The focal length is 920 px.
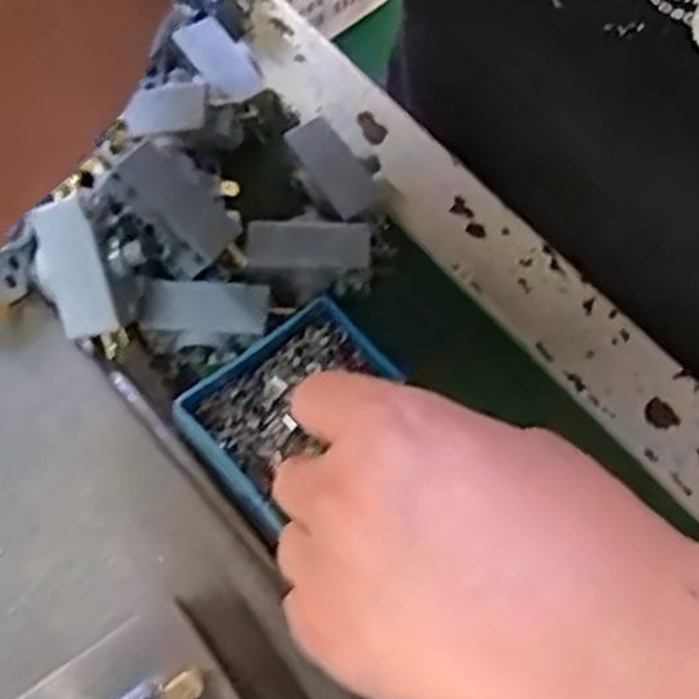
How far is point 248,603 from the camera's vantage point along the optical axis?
29.2cm

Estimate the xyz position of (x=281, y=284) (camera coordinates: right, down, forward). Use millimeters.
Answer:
(-25, -25, 343)

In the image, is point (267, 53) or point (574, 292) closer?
point (574, 292)

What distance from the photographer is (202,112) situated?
0.343 meters

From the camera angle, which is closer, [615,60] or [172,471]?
[172,471]

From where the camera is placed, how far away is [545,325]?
35.5 cm

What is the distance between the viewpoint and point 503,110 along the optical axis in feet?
1.210

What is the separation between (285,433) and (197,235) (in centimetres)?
7.7

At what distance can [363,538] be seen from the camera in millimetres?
229

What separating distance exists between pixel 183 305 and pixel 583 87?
177 mm

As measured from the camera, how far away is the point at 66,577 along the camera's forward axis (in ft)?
0.946

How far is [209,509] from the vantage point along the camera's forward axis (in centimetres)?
30.7

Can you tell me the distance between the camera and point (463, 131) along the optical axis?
0.376m

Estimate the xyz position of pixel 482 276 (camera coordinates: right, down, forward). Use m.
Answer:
(0.052, -0.029, 0.363)

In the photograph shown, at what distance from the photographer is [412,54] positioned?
0.363m

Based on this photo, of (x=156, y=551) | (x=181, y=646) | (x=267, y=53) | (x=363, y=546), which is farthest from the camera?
(x=267, y=53)

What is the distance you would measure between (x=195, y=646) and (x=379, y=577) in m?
0.069

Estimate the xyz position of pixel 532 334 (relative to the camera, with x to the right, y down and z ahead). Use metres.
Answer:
(0.070, -0.006, 0.354)

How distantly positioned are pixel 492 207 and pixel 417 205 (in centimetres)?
3.1

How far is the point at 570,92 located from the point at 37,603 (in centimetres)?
26.6

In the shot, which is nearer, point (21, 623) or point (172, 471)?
point (21, 623)

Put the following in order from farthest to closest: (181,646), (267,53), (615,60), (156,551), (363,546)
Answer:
(267,53) > (615,60) > (156,551) > (181,646) > (363,546)

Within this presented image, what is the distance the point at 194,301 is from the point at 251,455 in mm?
60
